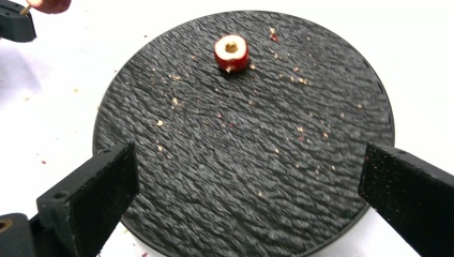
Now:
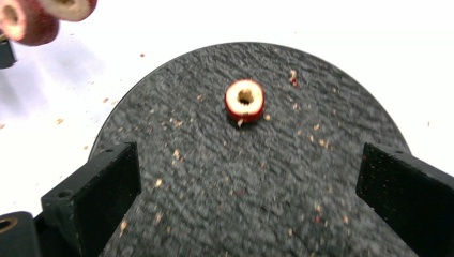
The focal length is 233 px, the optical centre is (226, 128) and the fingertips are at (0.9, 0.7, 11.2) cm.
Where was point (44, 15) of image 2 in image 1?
out of view
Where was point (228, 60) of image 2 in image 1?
[217, 27]
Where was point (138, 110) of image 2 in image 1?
[142, 70]
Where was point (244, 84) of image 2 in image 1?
[230, 38]
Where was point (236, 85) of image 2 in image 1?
[222, 39]
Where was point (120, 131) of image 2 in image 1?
[127, 84]
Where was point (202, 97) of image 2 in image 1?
[196, 57]
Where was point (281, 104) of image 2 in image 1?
[263, 56]
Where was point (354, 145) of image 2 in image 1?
[330, 78]
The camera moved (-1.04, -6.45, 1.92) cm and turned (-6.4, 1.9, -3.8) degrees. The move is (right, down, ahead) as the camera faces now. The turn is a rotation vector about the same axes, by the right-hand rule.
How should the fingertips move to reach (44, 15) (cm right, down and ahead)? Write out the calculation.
In image 1: out of view, so can't triangulate
Depth by eye ≈ 13.3 cm
Right of the camera = (x - centre x) · depth / focal length = (44 - 226) · 13.3 / 233 = -10.4 cm
Down from the camera = (y - centre y) · depth / focal length = (15 - 128) · 13.3 / 233 = -6.5 cm
From the fingertips = (right, down, depth) - fingertips = (-10.4, -6.5, 13.3) - (0.9, 0.7, 11.2) = (-11.3, -7.2, 2.1) cm
If I closed now, would that point be between the fingertips? no
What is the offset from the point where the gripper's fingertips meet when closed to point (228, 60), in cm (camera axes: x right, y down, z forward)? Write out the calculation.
In image 1: (217, 27)
Lens distortion: small
Without the rotation = (217, 27) rotated by (6.4, -1.9, 3.8) degrees = (217, -6)
Parallax in y = -6 - 60 = -66 px
Pixels from centre = -6 - 128 = -134 px
Depth = (focal length · move down - pixels from centre · move ahead) / parallax = (233 · (-6.45) - (-134) · 1.92) / (-66) = (-1502.85 - (-257.28)) / (-66) = -1245.57 / (-66) = 18.9 cm
Right of the camera = (x - centre x) · depth / focal length = (228 - 226) · 18.9 / 233 = 0.2 cm
Down from the camera = (y - centre y) · depth / focal length = (60 - 128) · 18.9 / 233 = -5.5 cm
From the fingertips = (right, down, depth) - fingertips = (0.2, -5.5, 18.9) - (0.9, 0.7, 11.2) = (-0.7, -6.2, 7.7) cm
If I closed now, would that point be between the fingertips? no
